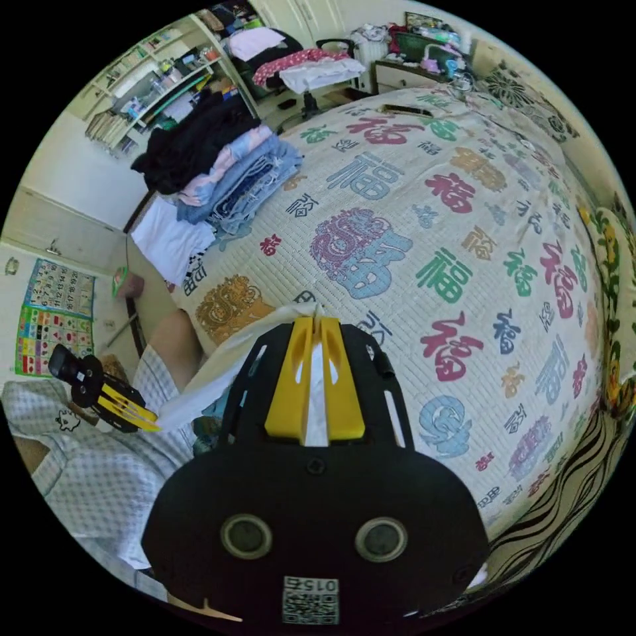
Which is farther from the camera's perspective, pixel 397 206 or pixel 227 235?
pixel 227 235

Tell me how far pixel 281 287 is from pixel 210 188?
0.783ft

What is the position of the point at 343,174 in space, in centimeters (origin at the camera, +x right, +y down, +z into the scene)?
(5.7, -32.6, 32.8)

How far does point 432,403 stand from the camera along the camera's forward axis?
0.25 metres

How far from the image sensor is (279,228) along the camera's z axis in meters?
0.35

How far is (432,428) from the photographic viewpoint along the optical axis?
24.9 centimetres

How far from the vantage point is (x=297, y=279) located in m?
0.33

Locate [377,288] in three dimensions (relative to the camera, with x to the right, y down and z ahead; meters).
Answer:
(0.100, -0.057, 0.293)

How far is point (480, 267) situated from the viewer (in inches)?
9.86

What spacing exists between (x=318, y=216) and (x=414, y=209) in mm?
188

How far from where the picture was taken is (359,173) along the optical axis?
320mm

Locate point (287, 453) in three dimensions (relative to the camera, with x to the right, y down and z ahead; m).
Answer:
(-0.009, 0.039, 0.047)

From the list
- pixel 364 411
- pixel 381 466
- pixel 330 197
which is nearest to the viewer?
pixel 381 466

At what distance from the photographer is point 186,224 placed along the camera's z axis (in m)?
0.33

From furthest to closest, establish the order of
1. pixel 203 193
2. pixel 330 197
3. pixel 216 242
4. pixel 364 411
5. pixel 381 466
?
pixel 216 242
pixel 330 197
pixel 203 193
pixel 364 411
pixel 381 466

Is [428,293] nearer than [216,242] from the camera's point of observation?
Yes

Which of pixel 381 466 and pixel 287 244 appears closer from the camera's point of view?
pixel 381 466

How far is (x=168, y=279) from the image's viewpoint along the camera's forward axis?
0.35m

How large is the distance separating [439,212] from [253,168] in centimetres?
37.6

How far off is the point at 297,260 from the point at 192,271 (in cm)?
28.0

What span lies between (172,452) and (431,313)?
57.6cm

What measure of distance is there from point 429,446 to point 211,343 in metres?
0.47

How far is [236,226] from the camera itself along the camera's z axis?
363 millimetres
